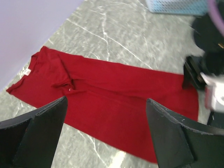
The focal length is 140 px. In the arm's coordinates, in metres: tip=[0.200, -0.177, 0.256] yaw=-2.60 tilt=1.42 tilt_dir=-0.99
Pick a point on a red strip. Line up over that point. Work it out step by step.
Red strip: pixel (115, 87)
Where the gripper would land: (133, 138)
Gap right in the image ≈ -0.045 m
Gap up in the image ≈ 0.154 m
Image right, in the arm's axes = (cos(yaw), sin(yaw)) = (cos(-2.60), sin(-2.60)) = (-0.857, -0.516)
Image up, in the arm's axes = (-sin(yaw), cos(yaw)) = (0.516, -0.857)
Move = gap right × image right + gap up × image up = -0.045 × (-0.857, -0.516) + 0.154 × (0.516, -0.857) = (0.118, -0.109) m
Goal = tip + move = (0.200, -0.177) + (0.118, -0.109) = (0.318, -0.286) m
Length of the move = √(0.118² + (-0.109)²) = 0.161 m
Lined up to begin with (within 0.02 m)? 0.161 ≥ 0.02, so no
